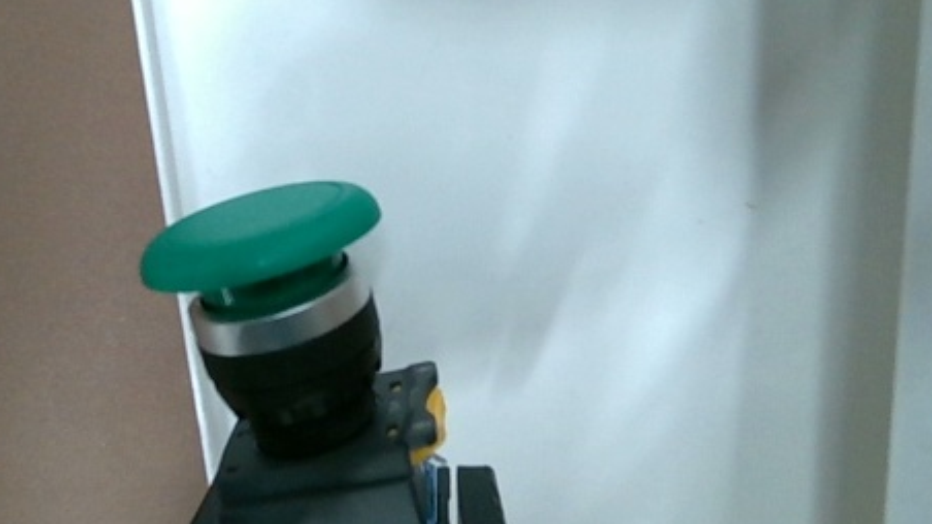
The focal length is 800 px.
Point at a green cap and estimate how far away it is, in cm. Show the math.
Pixel: (258, 254)
Endpoints: (146, 286), (379, 216)
Span in pixels = sqrt((379 - 146)^2 + (286 - 216)^2) = 243 px
True span ≈ 4.1 cm
Distance from the camera = focal length * true span / span in pixels = 800 * 4.1 / 243 = 13.5 cm
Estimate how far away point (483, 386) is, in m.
0.257
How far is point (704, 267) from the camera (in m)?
0.244
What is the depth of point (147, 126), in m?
0.254
